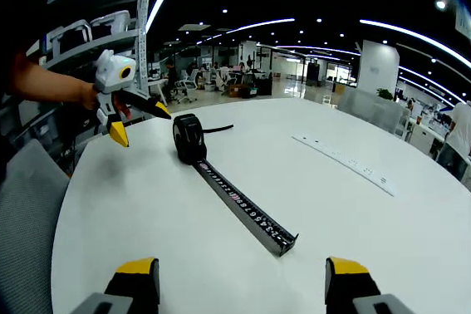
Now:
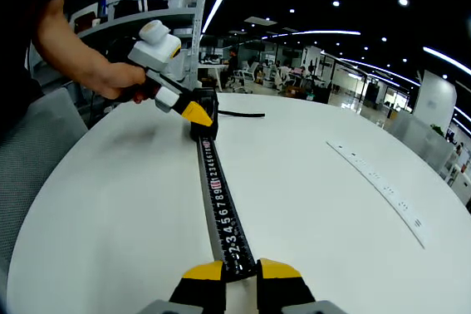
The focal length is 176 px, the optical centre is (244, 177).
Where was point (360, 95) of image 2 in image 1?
[302, 76]
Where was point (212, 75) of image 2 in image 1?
[155, 91]
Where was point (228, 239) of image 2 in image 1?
[267, 229]
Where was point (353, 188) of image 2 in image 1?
[326, 169]
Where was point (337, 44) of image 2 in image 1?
[272, 34]
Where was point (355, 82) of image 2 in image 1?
[295, 66]
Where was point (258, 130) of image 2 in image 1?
[235, 141]
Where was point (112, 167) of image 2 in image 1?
[125, 208]
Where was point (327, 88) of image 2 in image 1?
[268, 78]
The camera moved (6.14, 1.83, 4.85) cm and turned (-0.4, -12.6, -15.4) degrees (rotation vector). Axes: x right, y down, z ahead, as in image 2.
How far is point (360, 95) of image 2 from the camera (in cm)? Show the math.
Same point in image 1: (302, 76)
Lens distortion: too large to triangulate
Depth by eye ≈ 464.6 cm
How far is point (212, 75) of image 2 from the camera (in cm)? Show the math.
Same point in image 1: (155, 91)
Lens distortion: too large to triangulate
Depth by eye ≈ 395.9 cm
